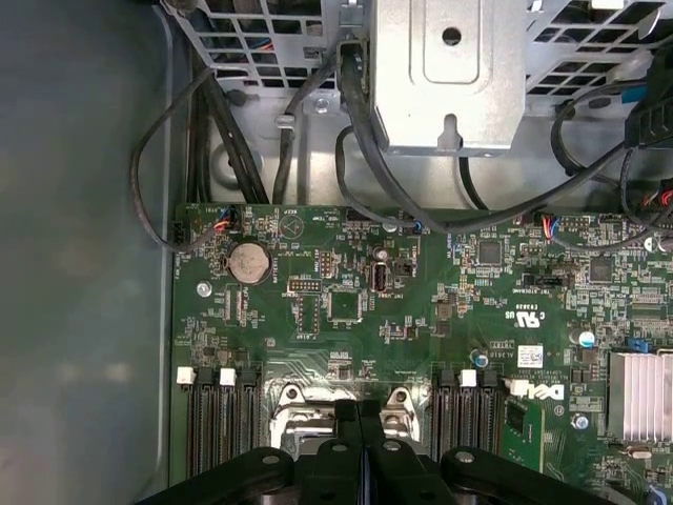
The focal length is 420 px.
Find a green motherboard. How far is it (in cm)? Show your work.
Location: (482, 336)
Edges: (173, 342), (611, 359)
Size in pixels = √((611 - 173)² + (359 - 342)²) = 438 px
Real size ≈ 22.6 cm
Depth = focal length · real size / size in pixels = 420 · 22.6 / 438 = 21.7 cm
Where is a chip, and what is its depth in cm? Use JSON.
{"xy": [489, 249], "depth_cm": 21.4}
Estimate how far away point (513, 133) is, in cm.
13.2
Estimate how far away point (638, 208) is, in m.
0.21
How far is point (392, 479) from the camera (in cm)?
9.5
